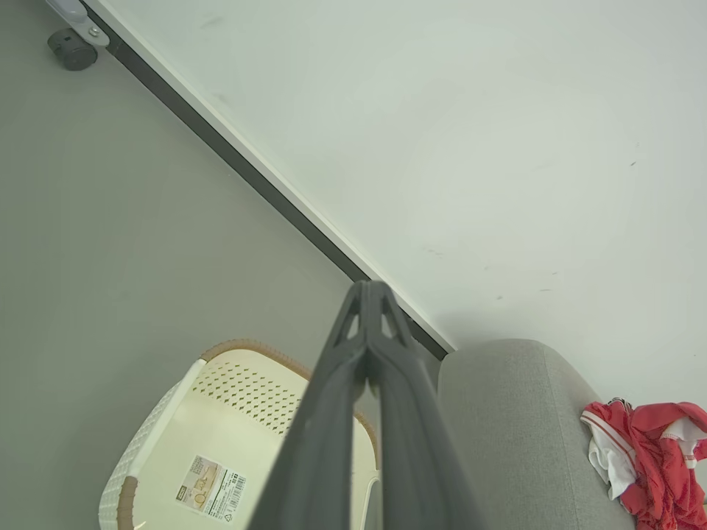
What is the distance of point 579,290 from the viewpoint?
72.7 centimetres

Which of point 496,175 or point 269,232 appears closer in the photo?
point 496,175

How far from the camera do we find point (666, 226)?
61.2 centimetres

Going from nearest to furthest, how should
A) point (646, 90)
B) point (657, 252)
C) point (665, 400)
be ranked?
point (646, 90)
point (657, 252)
point (665, 400)

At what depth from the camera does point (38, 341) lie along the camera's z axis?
0.381m

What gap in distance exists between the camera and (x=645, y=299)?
2.318ft

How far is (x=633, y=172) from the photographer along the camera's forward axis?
1.876 ft

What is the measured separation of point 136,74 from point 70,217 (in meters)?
0.318

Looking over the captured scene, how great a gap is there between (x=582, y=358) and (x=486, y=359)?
0.341 m

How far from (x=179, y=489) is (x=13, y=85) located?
58.0cm

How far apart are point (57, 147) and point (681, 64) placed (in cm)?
88.2

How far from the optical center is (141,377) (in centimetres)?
44.1

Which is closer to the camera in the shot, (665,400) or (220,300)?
(220,300)

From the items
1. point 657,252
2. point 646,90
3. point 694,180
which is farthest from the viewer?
point 657,252

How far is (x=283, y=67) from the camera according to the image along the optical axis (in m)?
0.584

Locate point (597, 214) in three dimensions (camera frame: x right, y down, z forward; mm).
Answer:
(446, -93, 626)

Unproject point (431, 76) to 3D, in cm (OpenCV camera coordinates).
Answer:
(12.1, -29.2, 55.2)

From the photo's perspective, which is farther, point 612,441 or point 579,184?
point 579,184

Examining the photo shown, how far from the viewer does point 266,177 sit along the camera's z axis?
69.7 cm

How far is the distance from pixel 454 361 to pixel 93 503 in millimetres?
630

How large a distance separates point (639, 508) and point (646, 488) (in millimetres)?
34

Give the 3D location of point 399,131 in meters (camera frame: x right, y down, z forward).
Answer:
(0.080, -0.228, 0.609)

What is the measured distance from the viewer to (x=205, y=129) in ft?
2.193
